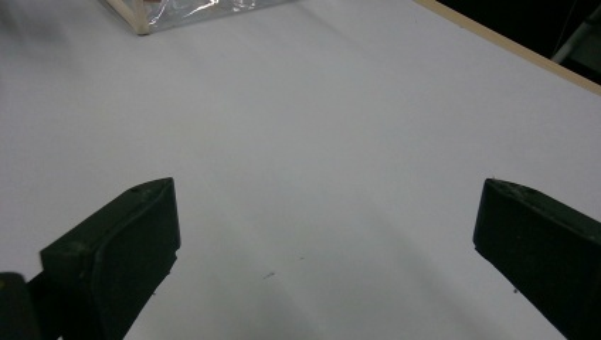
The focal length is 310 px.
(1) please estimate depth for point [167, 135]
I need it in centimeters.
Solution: about 20.9 cm
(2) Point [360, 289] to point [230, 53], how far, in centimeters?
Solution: about 23.0 cm
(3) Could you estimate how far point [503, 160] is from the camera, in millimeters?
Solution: about 238 mm
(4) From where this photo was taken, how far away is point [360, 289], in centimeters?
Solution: about 15.9 cm
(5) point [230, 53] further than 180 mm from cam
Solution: yes
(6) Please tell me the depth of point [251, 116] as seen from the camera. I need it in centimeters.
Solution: about 23.1 cm
